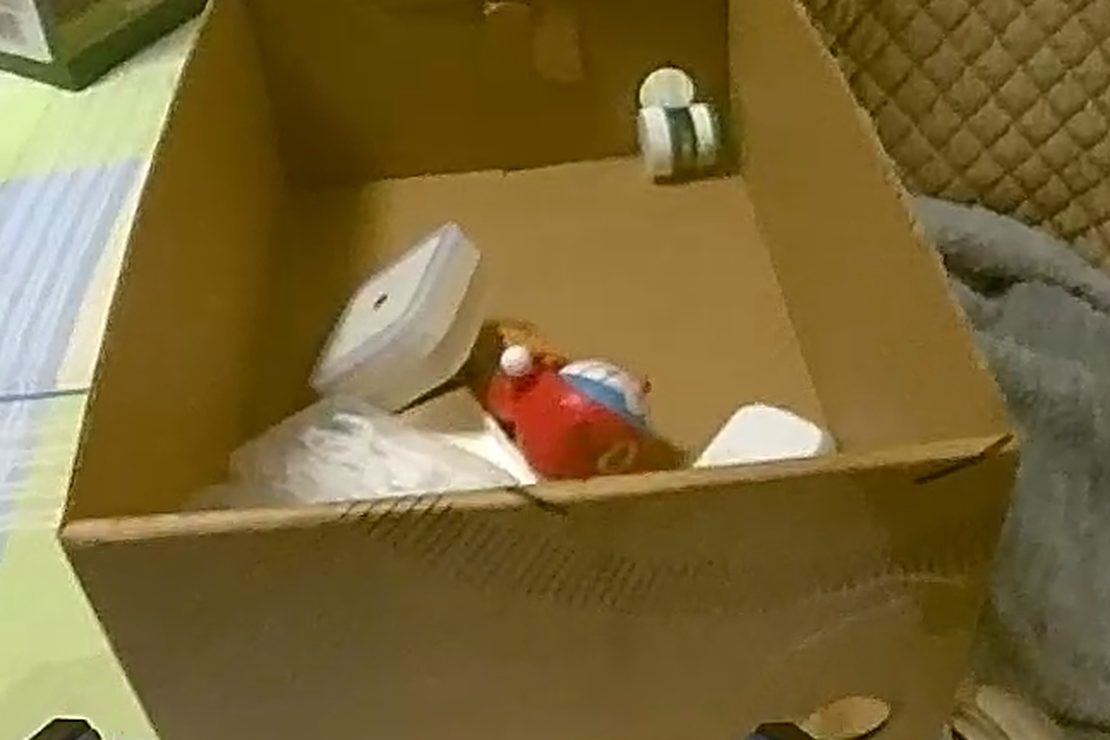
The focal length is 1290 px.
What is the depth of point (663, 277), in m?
0.52
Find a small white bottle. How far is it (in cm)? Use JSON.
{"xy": [676, 121], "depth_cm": 54.7}
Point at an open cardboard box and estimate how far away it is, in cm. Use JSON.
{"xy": [530, 624], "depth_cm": 29.1}
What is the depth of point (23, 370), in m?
0.53
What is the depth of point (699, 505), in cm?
26.5
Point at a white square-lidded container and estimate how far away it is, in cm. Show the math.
Pixel: (410, 315)
Edges: (316, 400), (480, 278)
Span in the image = sqrt((480 - 316)^2 + (400 - 278)^2) = 204 px
Physical span ≈ 7.2 cm
Distance = focal length * physical span / span in the image = 1290 * 7.2 / 204 = 45.5 cm
